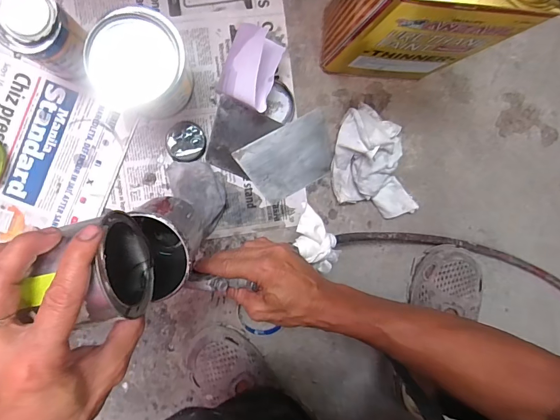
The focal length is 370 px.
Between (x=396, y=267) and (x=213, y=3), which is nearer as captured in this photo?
(x=213, y=3)

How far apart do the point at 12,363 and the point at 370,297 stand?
306 millimetres

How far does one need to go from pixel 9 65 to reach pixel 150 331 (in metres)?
0.43

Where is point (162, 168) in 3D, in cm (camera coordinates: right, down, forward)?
(-17.6, -6.2, 53.5)

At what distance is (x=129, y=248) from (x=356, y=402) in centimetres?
50.1

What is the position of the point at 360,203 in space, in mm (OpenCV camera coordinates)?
(125, -11, 594)

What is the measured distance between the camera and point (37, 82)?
49.3cm

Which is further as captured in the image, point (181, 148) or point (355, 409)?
point (355, 409)

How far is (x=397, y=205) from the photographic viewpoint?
0.59 meters

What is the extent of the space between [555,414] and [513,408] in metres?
0.03

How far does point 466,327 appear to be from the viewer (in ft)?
1.15

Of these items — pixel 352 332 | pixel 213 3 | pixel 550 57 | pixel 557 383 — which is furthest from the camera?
pixel 550 57

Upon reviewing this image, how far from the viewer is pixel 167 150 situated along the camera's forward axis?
0.53 m

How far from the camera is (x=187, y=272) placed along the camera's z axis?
307mm

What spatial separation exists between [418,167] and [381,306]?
0.30 metres

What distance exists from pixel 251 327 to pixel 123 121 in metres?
0.37

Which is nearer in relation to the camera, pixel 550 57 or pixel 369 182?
pixel 369 182

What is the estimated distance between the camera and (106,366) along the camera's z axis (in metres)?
0.24

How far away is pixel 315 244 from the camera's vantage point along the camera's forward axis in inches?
18.73

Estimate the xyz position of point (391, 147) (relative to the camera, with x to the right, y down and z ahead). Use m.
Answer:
(0.159, -0.091, 0.542)

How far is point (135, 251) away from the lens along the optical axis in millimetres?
278

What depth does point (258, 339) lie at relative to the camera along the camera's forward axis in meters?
0.59

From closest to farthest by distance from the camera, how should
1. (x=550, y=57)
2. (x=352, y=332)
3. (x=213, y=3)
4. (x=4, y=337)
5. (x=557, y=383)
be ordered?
(x=4, y=337) < (x=557, y=383) < (x=352, y=332) < (x=213, y=3) < (x=550, y=57)
